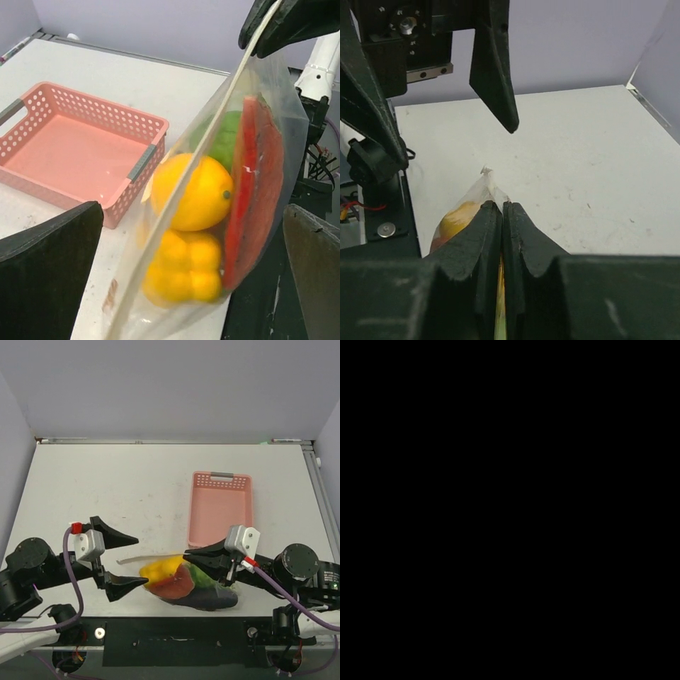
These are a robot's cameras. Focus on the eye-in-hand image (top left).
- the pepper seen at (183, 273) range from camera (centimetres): 23.7
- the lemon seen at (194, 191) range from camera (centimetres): 22.5
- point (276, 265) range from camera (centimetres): 46.4
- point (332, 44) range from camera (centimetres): 45.8
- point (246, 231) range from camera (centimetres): 22.6
